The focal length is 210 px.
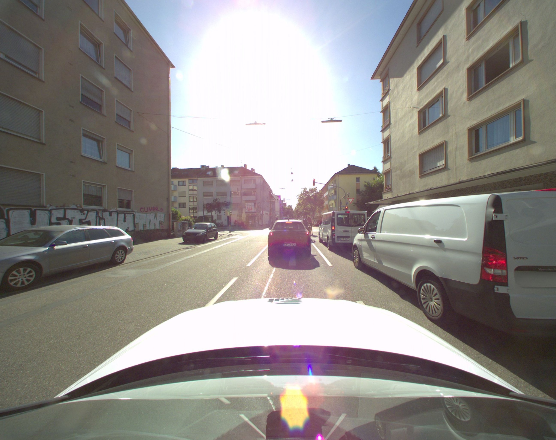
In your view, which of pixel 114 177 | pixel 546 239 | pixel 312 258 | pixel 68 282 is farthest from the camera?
pixel 114 177

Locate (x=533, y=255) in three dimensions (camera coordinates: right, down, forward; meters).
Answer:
(2.74, 0.40, 2.27)

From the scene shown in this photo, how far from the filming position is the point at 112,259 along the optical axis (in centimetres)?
761

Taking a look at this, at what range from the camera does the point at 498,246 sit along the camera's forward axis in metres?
2.29

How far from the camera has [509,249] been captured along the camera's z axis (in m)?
2.32

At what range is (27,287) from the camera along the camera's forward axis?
5.07 metres

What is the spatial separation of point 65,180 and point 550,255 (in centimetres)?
1567

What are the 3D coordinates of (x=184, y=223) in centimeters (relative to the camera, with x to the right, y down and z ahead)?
(-953, 44, 2033)

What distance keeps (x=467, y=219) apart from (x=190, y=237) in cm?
1534

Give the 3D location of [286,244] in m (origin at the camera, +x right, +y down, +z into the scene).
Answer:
(0.18, 1.02, 8.27)

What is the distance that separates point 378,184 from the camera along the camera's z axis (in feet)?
144

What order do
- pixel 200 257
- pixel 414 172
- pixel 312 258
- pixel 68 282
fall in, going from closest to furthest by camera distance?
pixel 68 282 → pixel 312 258 → pixel 200 257 → pixel 414 172

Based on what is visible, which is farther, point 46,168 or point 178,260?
point 46,168

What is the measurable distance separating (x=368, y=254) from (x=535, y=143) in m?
7.23

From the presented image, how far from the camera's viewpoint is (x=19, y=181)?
27.7 feet

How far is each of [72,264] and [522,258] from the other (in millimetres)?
9700

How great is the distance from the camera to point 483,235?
7.75 ft

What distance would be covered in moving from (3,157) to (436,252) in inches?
553

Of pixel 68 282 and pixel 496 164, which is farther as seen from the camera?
pixel 496 164

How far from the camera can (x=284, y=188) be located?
1994 inches

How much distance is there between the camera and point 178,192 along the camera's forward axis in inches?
2062

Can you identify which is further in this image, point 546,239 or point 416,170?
point 416,170

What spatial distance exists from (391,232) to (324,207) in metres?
58.7
